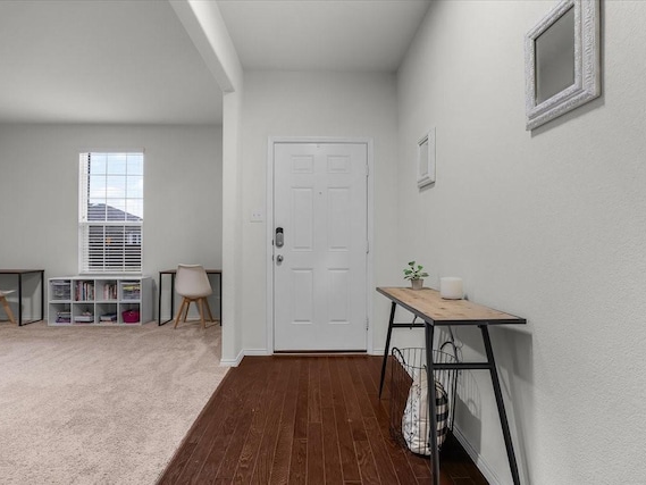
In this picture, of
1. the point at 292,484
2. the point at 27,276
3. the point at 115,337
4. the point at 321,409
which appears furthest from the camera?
the point at 27,276

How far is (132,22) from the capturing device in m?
3.09

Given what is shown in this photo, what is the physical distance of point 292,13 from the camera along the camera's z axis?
112 inches

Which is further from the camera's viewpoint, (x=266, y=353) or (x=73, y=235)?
(x=73, y=235)

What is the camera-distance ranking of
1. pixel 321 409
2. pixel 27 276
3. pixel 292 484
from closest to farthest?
pixel 292 484 < pixel 321 409 < pixel 27 276

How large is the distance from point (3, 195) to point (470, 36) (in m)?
6.28

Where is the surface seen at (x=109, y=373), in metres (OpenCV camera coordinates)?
(-1.74, 1.06, 3.24)

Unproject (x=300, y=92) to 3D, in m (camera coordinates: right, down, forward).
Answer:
(-0.22, -1.41, 3.77)

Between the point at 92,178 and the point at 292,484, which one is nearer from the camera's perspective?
the point at 292,484

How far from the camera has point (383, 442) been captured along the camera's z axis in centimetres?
211

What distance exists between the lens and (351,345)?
12.5ft

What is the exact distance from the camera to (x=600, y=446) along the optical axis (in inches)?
43.9

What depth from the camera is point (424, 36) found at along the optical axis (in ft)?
9.52

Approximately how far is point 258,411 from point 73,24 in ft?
10.6

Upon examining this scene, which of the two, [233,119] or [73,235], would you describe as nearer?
[233,119]

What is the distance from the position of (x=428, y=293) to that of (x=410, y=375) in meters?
1.09

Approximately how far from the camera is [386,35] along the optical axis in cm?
318

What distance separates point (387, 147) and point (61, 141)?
4660 millimetres

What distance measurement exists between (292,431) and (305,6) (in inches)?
108

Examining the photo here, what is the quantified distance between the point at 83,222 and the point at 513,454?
5.92 m

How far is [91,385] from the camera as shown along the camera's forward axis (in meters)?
2.95

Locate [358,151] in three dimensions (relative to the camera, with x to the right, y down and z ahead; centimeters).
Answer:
(33, -86, 380)

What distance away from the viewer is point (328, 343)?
380cm
